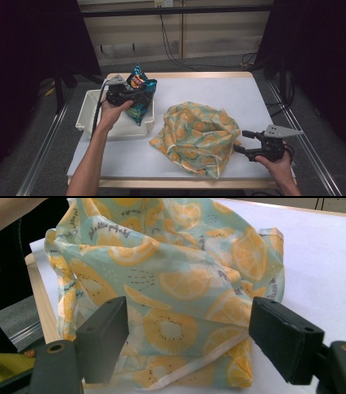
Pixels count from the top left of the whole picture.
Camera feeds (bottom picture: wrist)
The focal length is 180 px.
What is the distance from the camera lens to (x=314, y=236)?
0.300 meters

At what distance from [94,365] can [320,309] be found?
0.235 m

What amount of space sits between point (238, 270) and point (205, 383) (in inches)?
4.36

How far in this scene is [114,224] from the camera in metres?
0.144

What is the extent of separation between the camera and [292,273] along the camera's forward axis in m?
0.247

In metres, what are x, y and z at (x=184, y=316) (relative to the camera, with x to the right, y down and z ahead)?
(0.010, 0.017, 0.143)

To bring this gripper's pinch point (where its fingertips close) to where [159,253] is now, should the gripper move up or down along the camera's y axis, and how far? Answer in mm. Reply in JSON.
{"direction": "up", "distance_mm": 33}

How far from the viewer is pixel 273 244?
0.179 m

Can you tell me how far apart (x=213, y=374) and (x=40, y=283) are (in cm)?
38.3

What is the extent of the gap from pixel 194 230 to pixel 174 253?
12.2cm

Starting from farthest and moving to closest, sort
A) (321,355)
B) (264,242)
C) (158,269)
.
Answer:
(264,242) → (158,269) → (321,355)

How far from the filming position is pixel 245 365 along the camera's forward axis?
0.494 ft

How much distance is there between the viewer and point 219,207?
0.676 ft

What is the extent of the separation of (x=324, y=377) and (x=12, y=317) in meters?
1.849

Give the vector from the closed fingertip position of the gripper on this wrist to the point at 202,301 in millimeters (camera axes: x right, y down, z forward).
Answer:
(11, -3, 7)

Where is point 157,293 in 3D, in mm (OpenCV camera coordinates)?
(-11, -2, 124)

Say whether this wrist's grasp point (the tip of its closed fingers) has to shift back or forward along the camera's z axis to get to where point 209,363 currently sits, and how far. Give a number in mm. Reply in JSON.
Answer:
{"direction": "forward", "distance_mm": 45}

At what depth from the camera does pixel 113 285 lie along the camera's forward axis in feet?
0.445

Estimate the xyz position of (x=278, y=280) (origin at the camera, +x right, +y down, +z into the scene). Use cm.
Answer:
(9.2, -1.3, 15.5)

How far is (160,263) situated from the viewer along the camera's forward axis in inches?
4.51

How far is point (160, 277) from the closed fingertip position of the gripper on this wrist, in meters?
0.026

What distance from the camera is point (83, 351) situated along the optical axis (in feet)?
0.221

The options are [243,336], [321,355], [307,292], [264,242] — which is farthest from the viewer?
[307,292]

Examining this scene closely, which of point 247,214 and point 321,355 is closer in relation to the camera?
point 321,355

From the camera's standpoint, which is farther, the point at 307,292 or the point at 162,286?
the point at 307,292

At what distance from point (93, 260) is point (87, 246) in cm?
1.5

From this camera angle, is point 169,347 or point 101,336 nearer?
point 101,336
